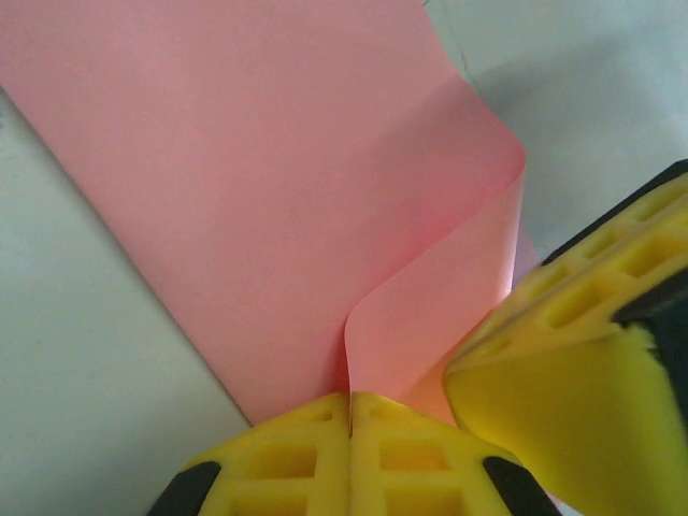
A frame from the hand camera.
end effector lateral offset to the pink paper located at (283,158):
left by 1.5 centimeters
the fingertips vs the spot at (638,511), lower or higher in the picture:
higher
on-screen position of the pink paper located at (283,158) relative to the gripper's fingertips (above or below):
above
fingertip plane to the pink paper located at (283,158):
2.2 centimeters
